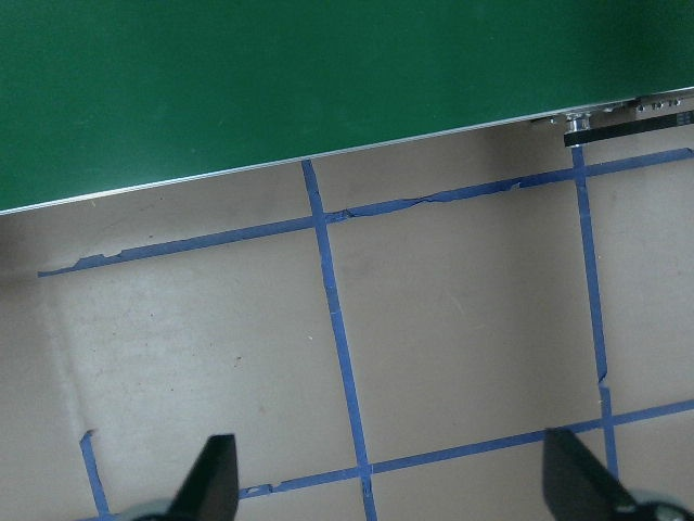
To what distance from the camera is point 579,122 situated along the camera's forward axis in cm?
40.4

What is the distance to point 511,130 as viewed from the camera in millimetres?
448

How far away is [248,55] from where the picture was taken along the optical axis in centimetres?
35.9

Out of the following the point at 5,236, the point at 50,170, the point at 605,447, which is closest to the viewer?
the point at 50,170

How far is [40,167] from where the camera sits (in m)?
0.358

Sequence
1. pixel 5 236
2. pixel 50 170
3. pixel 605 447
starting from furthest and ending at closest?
pixel 605 447 > pixel 5 236 > pixel 50 170

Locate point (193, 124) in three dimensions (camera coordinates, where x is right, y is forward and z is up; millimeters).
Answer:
(-114, 361, 97)

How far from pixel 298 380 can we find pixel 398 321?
0.353 ft

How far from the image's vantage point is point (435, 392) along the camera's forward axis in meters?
0.475

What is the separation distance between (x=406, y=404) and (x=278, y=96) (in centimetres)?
29.8

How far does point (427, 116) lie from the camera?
369mm

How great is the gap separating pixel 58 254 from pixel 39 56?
0.170 meters

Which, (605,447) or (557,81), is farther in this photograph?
(605,447)

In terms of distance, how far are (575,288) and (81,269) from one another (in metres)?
0.449

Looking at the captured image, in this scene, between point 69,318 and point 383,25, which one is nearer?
point 383,25

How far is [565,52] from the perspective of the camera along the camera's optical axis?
0.370m

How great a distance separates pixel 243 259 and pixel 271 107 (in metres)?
0.146

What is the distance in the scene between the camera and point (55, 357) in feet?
1.483

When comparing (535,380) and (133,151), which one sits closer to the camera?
(133,151)

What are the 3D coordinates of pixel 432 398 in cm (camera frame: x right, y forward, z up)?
(7.6, 47.6, -13.2)

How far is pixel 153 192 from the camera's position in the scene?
43.9cm

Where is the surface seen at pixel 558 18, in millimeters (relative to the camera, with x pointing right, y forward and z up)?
(152, 368, 177)

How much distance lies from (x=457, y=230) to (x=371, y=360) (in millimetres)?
144
